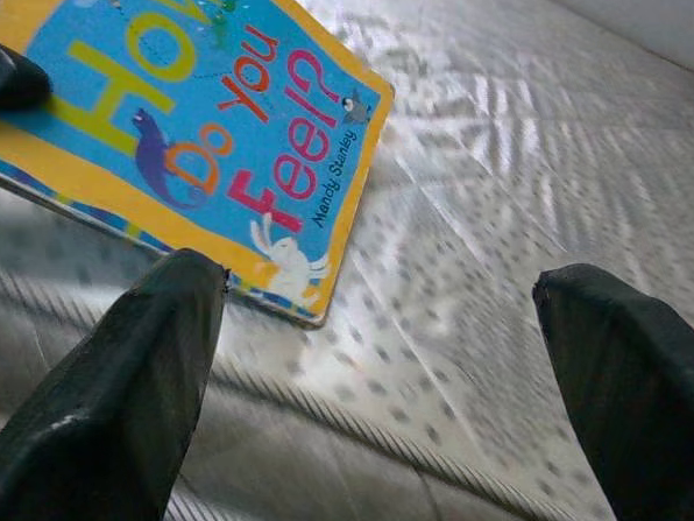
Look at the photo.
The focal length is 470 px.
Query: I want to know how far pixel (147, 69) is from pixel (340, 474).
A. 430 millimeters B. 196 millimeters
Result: B.
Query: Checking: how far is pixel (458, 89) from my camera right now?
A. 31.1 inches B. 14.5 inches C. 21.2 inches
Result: C.
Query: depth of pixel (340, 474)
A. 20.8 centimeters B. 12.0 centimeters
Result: A.
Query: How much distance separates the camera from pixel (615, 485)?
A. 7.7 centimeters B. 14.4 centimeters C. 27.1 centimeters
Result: A.
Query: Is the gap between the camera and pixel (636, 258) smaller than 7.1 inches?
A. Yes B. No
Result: B.
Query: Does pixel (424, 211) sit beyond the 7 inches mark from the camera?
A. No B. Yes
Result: B.
